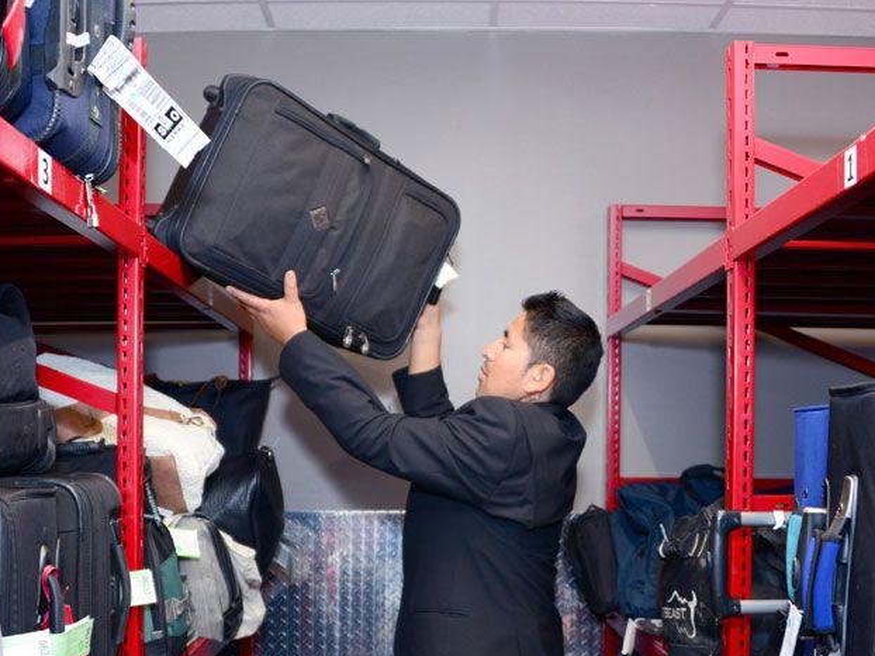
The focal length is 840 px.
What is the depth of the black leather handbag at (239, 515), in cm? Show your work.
Edges: (262, 446), (263, 578)
Physical span ≈ 36.4 cm
Span in pixels = √((263 - 262)² + (578 - 446)²) = 132 px
Distance from the camera = focal length · physical span / span in pixels = 840 · 36.4 / 132 = 231.6 cm
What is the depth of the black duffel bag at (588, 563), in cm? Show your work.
Edges: (586, 508), (602, 621)
Physical span ≈ 37.2 cm
Span in pixels = √((602 - 586)² + (621 - 508)²) = 114 px
Distance from the camera = focal length · physical span / span in pixels = 840 · 37.2 / 114 = 274.1 cm
